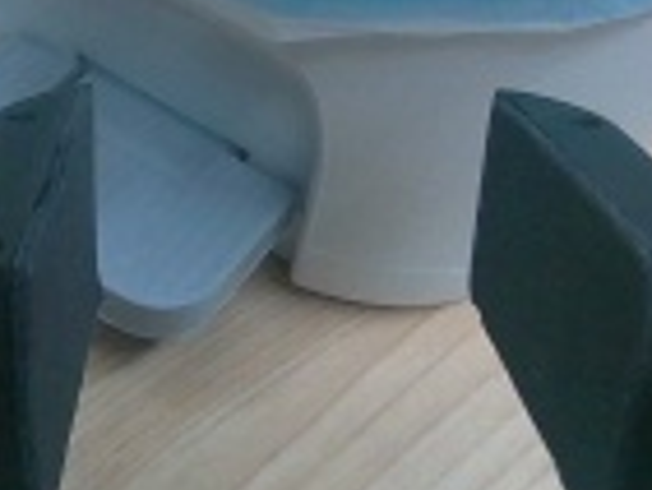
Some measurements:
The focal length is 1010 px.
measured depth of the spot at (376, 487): 8in
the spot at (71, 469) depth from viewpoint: 7in
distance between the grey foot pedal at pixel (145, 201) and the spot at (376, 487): 3in
